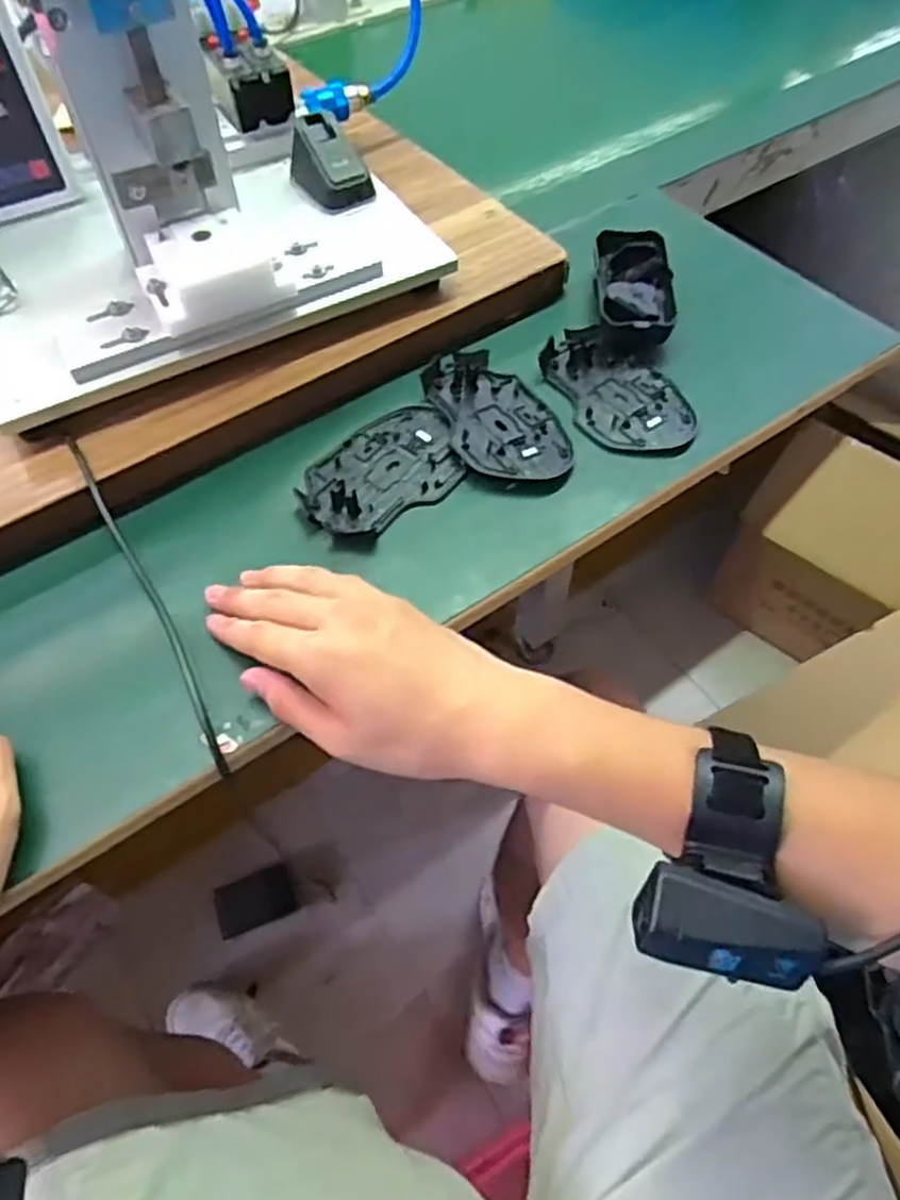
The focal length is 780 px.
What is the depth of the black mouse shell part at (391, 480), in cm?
48.2
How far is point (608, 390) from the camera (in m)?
0.510
